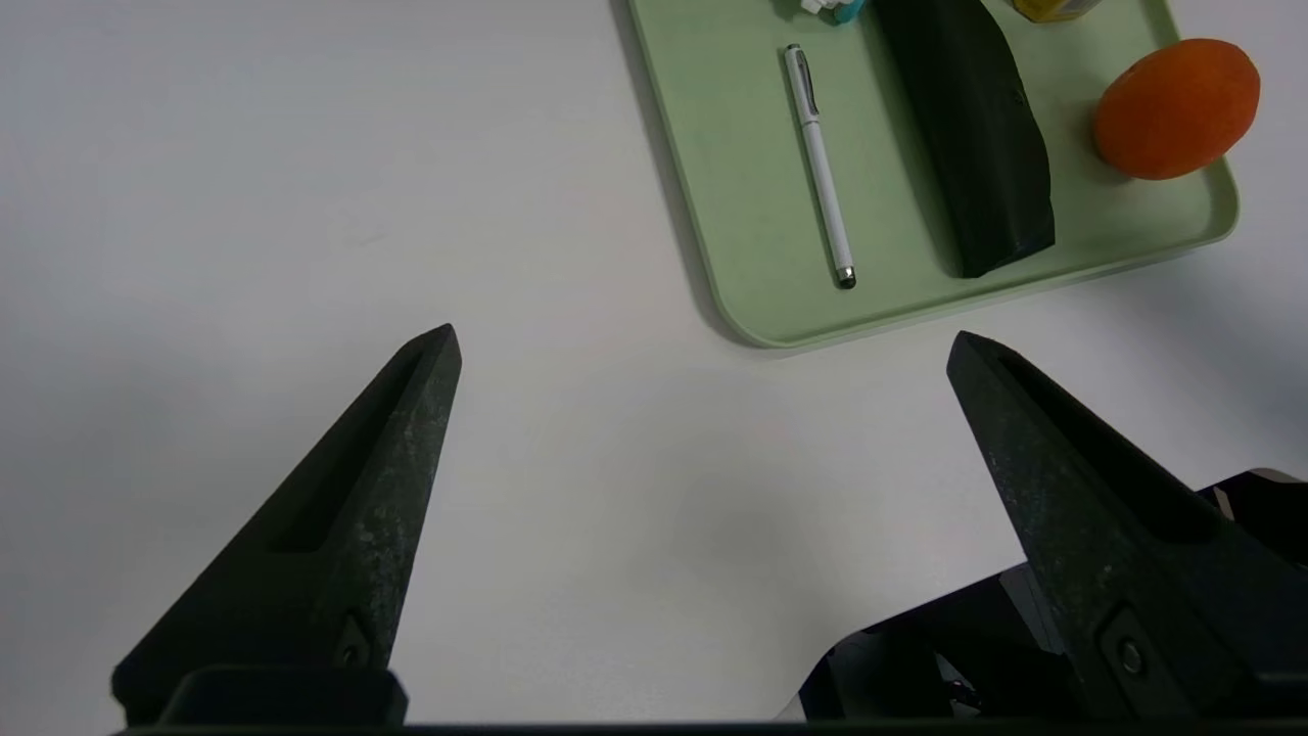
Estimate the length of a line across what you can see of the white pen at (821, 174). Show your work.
Physical span ≈ 13.9 cm
Endpoints: (792, 44), (847, 288)
Span in pixels = √((847 − 792)² + (288 − 44)²) = 250 px
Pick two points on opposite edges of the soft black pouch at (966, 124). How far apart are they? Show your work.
Physical span ≈ 5.9 cm
Endpoints: (924, 139), (1027, 105)
Span in pixels = √((1027 − 924)² + (139 − 105)²) = 108 px
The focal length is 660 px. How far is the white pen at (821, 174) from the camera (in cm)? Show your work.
Depth = focal length × physical span / span in pixels = 660 × 13.9 / 250 = 36.7 cm
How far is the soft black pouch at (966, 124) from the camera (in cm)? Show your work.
Depth = focal length × physical span / span in pixels = 660 × 5.9 / 108 = 36.1 cm
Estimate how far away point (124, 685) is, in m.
0.060
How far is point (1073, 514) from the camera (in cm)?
8.8
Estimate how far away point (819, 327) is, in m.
0.341
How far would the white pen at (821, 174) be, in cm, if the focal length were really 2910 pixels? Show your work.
Depth = focal length × physical span / span in pixels = 2910 × 13.9 / 250 = 161.8 cm
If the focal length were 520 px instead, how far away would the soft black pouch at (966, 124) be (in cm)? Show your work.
Depth = focal length × physical span / span in pixels = 520 × 5.9 / 108 = 28.4 cm
